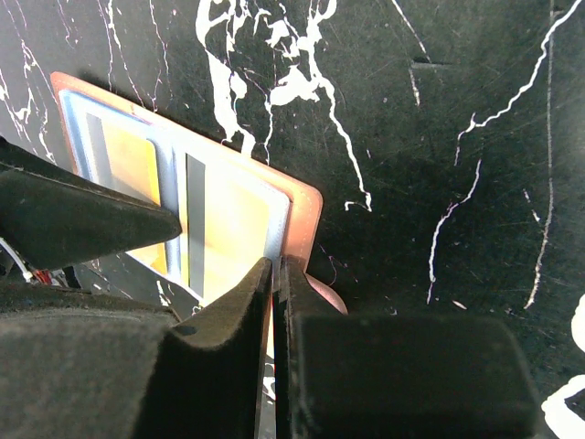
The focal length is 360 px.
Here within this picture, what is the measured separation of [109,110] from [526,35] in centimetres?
16.3

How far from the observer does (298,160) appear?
0.129 metres

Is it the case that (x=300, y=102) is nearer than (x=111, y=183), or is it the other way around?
(x=300, y=102)

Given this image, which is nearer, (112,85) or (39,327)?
(39,327)

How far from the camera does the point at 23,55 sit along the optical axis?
0.669ft

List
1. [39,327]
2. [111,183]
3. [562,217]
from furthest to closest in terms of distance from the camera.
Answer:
[111,183], [562,217], [39,327]

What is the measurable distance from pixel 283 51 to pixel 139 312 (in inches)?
4.06

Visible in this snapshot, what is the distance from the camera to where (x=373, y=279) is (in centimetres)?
13.5

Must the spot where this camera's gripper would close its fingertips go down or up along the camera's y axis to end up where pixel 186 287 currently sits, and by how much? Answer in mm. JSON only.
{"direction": "down", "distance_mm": 21}

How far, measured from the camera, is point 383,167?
112 millimetres

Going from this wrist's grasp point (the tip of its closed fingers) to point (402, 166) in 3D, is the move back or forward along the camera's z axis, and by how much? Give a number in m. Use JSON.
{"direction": "back", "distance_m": 0.041}

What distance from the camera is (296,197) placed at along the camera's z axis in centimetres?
13.4

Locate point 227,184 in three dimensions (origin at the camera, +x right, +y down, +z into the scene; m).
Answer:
(-0.027, -0.016, 0.148)

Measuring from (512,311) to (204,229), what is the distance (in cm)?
12.7

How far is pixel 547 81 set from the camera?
80 millimetres

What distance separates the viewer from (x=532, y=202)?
0.093 meters

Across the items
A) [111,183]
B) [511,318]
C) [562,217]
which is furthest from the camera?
[111,183]

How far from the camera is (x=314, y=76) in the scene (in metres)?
0.111

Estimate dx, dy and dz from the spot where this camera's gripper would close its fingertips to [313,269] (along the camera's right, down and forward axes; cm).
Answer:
(1.7, 0.3, 0.1)

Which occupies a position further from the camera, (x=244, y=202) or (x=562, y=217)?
(x=244, y=202)

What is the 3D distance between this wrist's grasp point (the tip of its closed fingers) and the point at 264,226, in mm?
16

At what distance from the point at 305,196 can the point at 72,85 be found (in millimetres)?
140

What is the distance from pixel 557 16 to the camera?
0.075 meters

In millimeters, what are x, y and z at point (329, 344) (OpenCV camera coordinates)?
(4, 12, 36)

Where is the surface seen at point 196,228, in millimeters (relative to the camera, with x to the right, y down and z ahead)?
(-47, 3, 173)

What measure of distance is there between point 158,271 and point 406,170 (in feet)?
0.534

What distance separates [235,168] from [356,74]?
0.197ft
